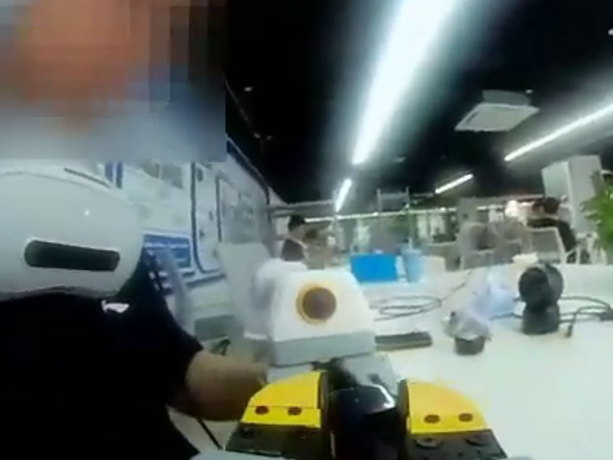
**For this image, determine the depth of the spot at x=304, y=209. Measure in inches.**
approximately 216.0 inches

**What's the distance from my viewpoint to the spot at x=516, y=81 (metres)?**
approximately 2.674 metres

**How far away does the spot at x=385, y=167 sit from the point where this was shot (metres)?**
approximately 5.315 metres

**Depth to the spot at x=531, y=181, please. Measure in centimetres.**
approximately 406.5 centimetres

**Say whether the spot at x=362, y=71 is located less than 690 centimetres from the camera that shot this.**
yep

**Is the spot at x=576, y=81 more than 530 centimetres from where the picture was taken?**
nope

